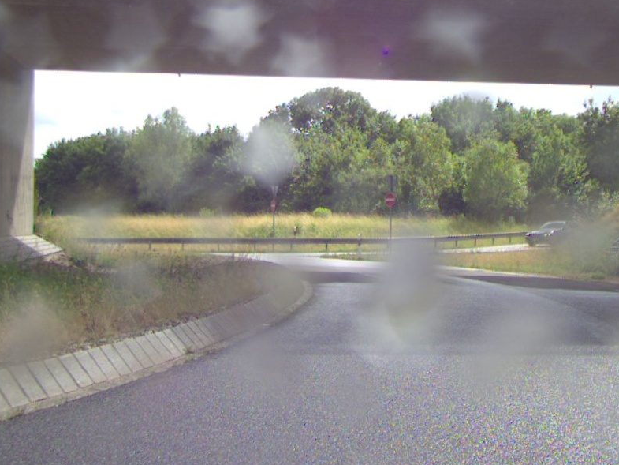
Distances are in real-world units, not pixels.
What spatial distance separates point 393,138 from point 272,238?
1445 inches

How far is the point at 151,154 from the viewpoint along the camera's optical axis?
78891 millimetres

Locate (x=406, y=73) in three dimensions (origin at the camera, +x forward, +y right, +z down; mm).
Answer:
(23524, 2954, -4648)

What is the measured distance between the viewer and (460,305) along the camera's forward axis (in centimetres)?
1221

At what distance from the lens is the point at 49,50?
19.6 metres

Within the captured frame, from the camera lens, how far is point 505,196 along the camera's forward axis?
2645 inches

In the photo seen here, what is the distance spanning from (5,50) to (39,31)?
9.88 feet

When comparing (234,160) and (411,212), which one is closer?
(411,212)

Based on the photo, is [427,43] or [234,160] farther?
[234,160]

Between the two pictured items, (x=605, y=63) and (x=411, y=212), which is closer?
(x=605, y=63)

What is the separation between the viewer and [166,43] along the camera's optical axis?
18.7 metres

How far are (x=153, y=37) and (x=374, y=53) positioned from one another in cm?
572

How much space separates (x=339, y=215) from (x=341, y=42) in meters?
36.7

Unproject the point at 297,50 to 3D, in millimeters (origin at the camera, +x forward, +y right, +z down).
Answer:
(19663, -312, -4439)

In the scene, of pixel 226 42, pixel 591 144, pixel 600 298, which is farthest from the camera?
pixel 591 144

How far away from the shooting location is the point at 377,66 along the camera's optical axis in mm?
22337

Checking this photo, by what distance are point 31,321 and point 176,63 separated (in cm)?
1500

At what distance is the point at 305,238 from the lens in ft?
163

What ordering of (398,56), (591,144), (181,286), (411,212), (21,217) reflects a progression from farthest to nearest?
1. (591,144)
2. (411,212)
3. (21,217)
4. (398,56)
5. (181,286)

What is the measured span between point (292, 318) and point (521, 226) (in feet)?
151

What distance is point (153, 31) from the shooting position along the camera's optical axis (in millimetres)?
17234

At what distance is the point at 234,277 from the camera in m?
12.1

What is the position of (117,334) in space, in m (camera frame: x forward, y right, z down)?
(7.27, -1.80, 0.91)
